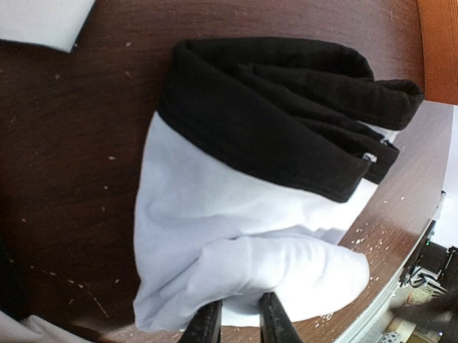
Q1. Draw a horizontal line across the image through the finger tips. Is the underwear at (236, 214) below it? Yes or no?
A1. No.

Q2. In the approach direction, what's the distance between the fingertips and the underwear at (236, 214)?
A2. Approx. 0.8 cm.

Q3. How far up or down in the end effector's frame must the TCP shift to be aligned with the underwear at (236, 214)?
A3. 4.0 cm up.

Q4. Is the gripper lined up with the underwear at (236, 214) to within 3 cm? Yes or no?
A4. No.

